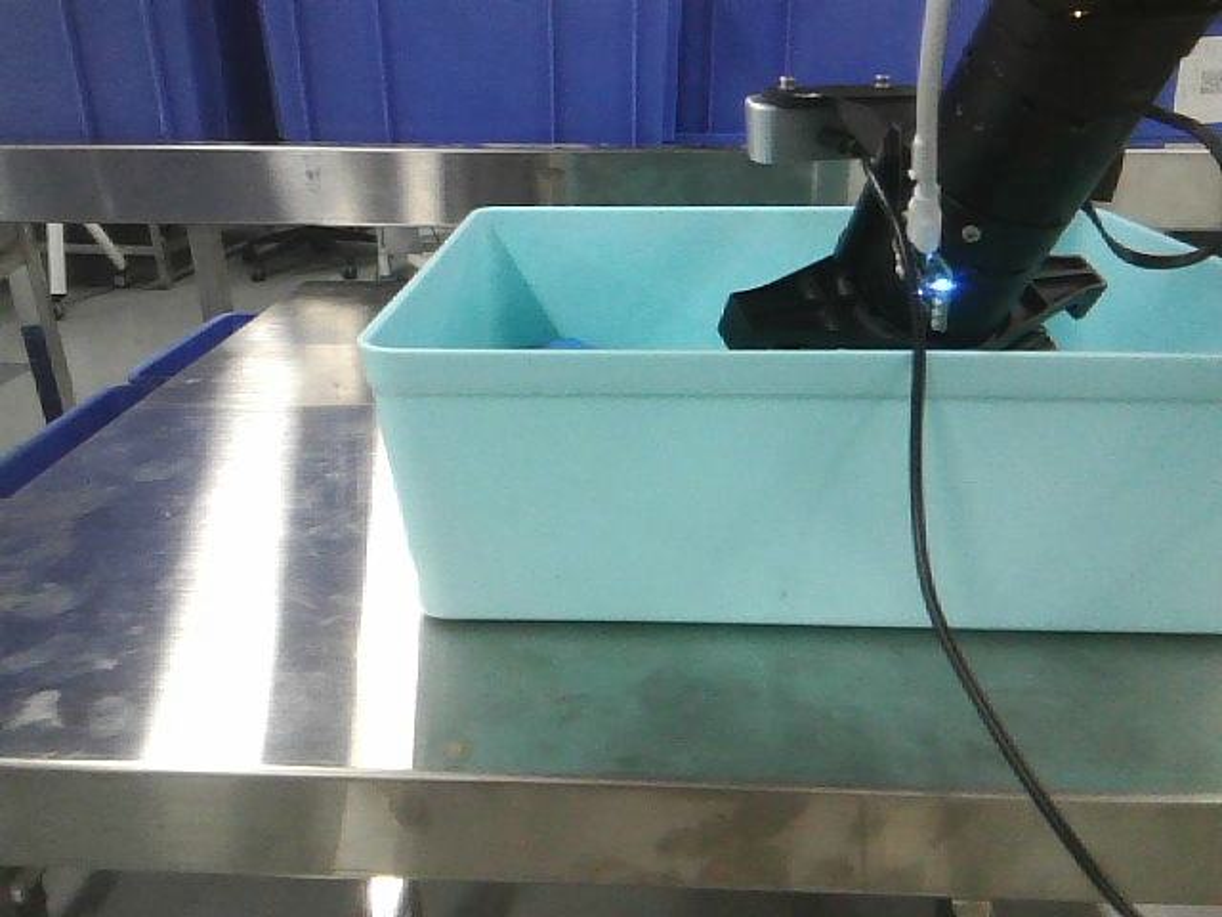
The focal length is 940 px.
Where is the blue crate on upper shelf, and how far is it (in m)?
(338, 71), 0.771 m
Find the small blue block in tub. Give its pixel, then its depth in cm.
(560, 341), 51.4 cm
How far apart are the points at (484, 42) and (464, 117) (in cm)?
6.0
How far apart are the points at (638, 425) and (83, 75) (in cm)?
71.0
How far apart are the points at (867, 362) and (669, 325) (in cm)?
24.4
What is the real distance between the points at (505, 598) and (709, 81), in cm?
67.8
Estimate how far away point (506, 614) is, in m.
0.317
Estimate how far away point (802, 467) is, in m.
0.291
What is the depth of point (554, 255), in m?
0.500
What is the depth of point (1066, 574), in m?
0.303
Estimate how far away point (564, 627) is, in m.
0.321
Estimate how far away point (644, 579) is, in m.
0.309
